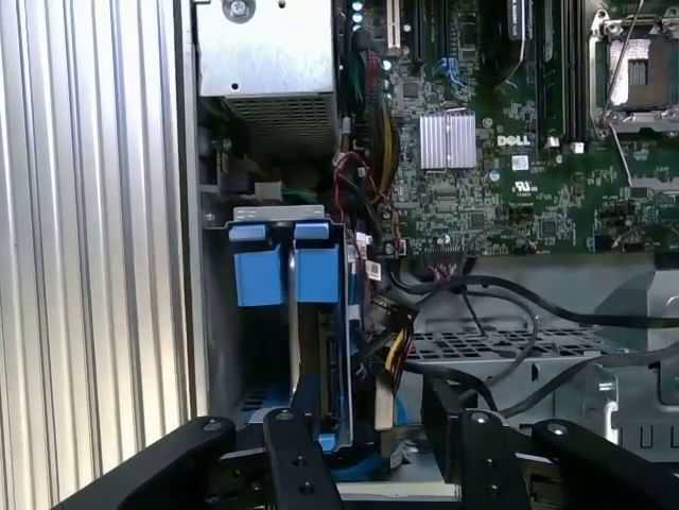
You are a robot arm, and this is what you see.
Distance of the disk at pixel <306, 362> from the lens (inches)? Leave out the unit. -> 8.3
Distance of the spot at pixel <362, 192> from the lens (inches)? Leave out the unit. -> 10.4
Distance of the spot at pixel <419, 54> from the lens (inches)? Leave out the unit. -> 12.9
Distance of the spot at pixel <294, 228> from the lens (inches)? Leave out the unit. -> 8.1
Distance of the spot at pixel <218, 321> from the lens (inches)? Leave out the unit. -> 8.9
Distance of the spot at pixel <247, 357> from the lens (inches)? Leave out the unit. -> 11.4
